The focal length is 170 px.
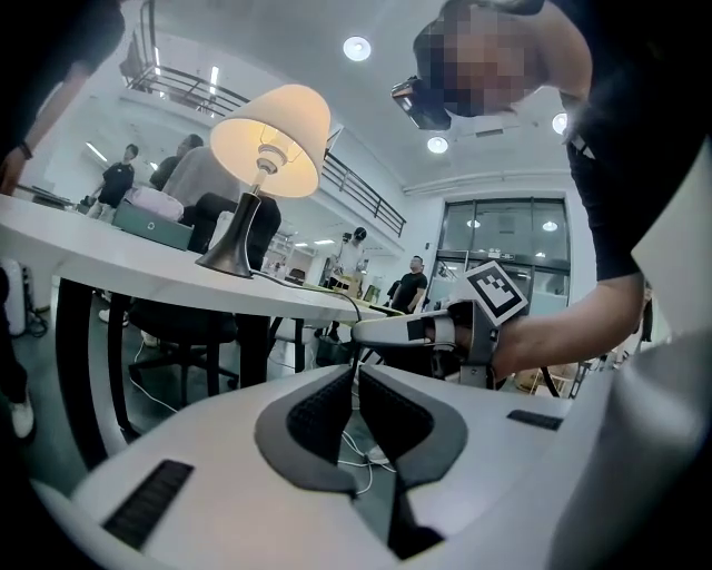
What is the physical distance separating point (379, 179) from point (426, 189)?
1.550m

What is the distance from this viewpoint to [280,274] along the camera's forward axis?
2994mm

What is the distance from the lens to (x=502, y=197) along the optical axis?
3.448 metres

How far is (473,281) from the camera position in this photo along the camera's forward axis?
6.06 inches

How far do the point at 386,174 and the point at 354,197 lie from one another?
67.44 inches

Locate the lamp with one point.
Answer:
(272, 129)

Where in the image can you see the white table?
(112, 262)

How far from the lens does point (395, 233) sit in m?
5.133

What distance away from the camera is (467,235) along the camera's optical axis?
4101 mm

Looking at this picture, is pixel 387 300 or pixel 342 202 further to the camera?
pixel 387 300

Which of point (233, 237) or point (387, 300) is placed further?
point (387, 300)

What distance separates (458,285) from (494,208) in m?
5.503

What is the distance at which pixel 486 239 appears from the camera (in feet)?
12.186

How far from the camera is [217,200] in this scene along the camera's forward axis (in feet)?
2.766

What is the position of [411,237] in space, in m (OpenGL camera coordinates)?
(1.701, 1.504, -5.097)

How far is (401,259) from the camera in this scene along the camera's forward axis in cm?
518.1

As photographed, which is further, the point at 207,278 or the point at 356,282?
the point at 356,282

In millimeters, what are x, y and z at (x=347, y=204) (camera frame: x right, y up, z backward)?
(-212, 1795, -3527)

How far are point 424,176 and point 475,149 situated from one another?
1.896m
